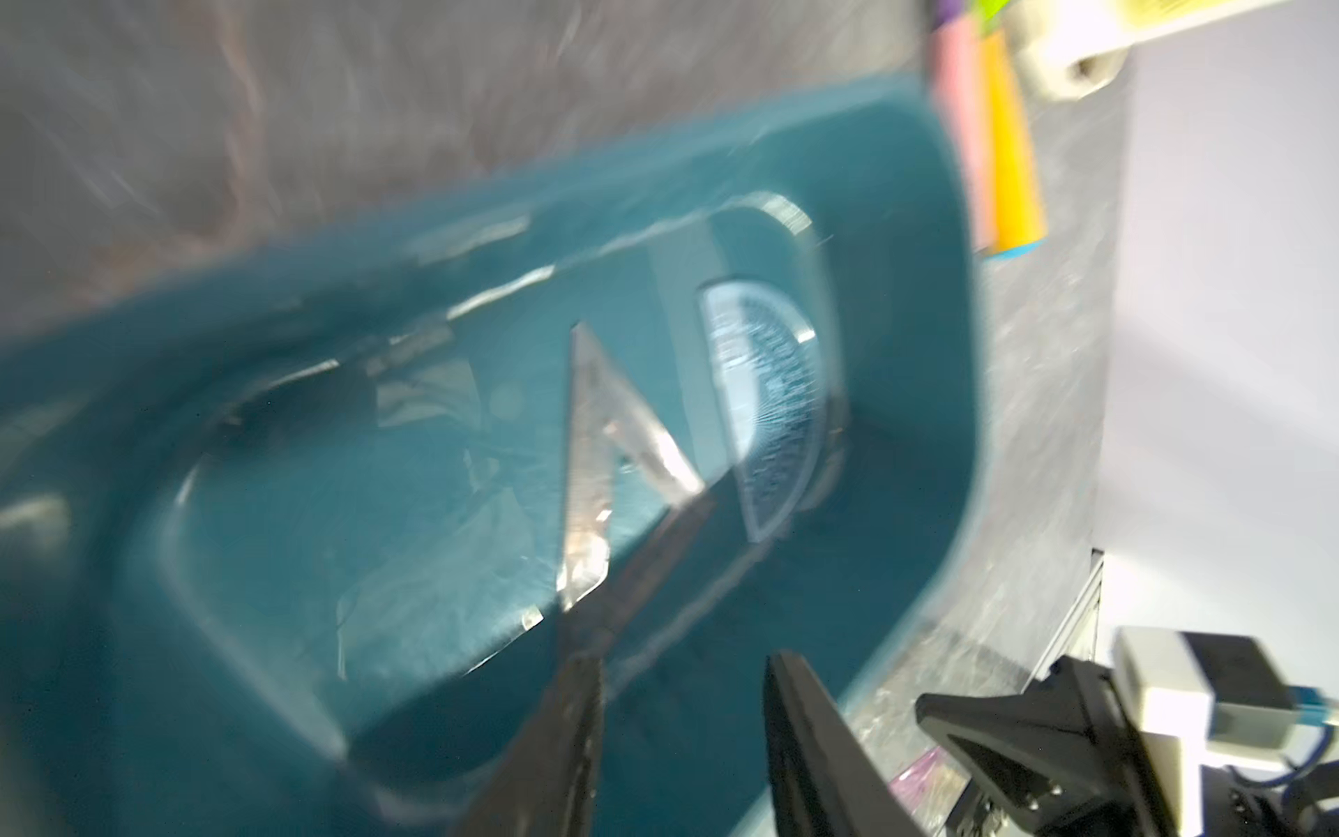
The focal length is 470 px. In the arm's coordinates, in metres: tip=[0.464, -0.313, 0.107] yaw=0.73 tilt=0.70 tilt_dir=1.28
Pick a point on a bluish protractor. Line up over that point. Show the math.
Bluish protractor: at (775, 405)
Spot straight below the gripper: (548, 559)
Gap right in the image: about 0.099 m
Gap up in the image: about 0.040 m
Image right, in the arm's axes = (cos(yaw), sin(yaw)) = (cos(0.73), sin(0.73)) = (0.745, 0.667)
Image up, in the arm's axes = (-sin(yaw), cos(yaw)) = (-0.667, 0.745)
Move = gap right * image right + gap up * image up = 0.099 * (0.745, 0.667) + 0.040 * (-0.667, 0.745) = (0.047, 0.096) m
Goal = tip + move = (0.464, -0.313) + (0.047, 0.096) = (0.511, -0.217) m
Length of the move = sqrt(0.047^2 + 0.096^2) = 0.107 m
Lined up to begin with (within 0.02 m)? 0.107 >= 0.02, so no
